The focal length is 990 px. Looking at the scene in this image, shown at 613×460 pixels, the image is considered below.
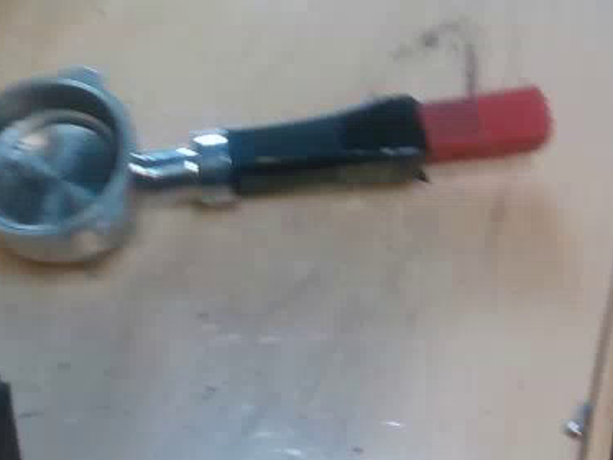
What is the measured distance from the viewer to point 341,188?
370 mm

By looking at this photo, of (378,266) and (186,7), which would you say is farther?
(186,7)

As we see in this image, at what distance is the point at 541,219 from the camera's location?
369 millimetres

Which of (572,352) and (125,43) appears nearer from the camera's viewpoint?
(572,352)

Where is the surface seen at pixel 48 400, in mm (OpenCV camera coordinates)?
(-85, 56, 328)

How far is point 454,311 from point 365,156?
6.2 centimetres

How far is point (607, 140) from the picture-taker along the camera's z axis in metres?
0.386

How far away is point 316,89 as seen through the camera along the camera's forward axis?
0.389 metres

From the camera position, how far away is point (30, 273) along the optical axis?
348 millimetres

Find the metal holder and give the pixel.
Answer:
(45, 171)

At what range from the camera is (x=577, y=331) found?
351 millimetres

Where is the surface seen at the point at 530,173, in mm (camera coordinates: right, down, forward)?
(84, -21, 378)

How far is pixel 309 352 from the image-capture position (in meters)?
0.341

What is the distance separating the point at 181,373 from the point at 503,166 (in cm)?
14.4

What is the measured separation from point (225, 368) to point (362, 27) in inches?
6.07

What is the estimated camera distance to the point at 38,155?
348 mm

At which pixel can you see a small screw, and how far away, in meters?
[576,423], 0.336 meters
